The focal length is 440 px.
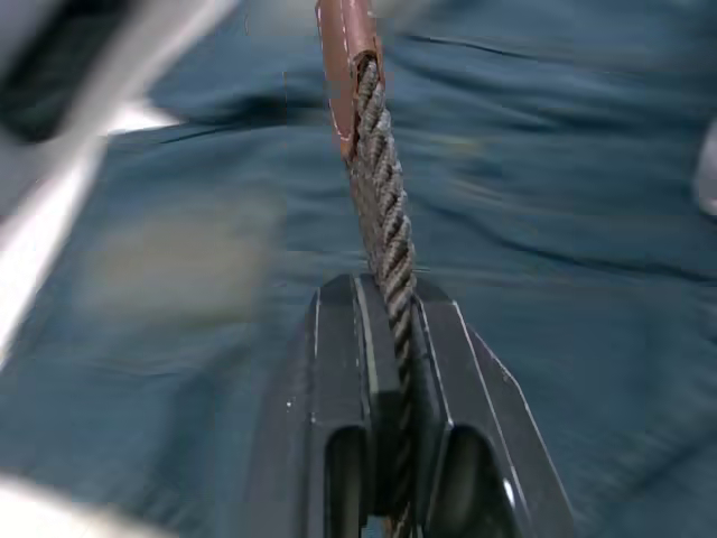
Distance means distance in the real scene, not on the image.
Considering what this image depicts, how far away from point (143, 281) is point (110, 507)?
142 millimetres

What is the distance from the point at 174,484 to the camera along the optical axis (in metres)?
0.226

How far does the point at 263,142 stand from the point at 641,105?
23.4cm

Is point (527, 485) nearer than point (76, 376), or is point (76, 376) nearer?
point (527, 485)

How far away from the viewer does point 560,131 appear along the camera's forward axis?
0.233 metres

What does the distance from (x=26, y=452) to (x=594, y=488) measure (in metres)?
0.314

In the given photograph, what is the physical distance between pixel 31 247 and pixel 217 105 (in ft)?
0.663

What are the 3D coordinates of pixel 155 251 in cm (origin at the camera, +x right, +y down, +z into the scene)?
(-14.7, -1.2, 32.2)

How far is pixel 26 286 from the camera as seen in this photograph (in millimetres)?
356

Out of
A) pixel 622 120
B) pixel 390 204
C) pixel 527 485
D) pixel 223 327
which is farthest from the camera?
pixel 223 327

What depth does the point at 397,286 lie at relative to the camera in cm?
7.2

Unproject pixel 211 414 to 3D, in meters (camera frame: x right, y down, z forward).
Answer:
(-0.079, 0.079, 0.240)

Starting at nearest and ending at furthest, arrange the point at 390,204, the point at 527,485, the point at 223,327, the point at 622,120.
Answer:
1. the point at 527,485
2. the point at 390,204
3. the point at 622,120
4. the point at 223,327

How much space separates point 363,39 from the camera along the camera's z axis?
0.080 meters

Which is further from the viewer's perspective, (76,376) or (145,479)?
(76,376)

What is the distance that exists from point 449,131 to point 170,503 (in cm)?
25.2

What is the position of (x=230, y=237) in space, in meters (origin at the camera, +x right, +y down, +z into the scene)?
(-0.085, -0.021, 0.298)

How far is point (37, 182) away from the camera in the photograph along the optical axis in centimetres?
42.4

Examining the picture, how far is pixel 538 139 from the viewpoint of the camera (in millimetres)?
236

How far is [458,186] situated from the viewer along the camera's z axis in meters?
0.243

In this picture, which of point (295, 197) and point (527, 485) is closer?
point (527, 485)

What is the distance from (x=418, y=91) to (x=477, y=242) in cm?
11.8

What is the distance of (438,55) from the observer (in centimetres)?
29.3
